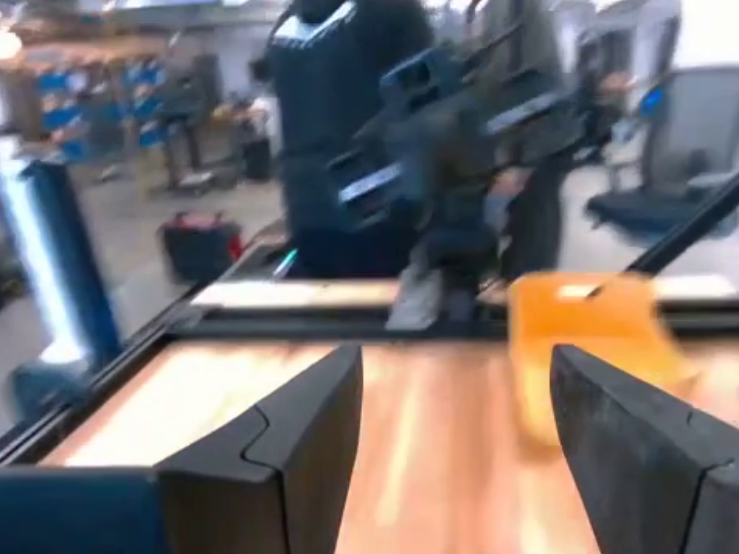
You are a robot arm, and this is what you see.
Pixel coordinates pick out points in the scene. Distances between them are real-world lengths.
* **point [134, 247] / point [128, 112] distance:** 1.45 m
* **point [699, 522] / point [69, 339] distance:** 2.64 m
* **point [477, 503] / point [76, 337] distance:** 2.26 m
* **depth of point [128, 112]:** 4.63 m
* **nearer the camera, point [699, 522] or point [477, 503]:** point [699, 522]
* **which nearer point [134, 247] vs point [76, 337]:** point [76, 337]
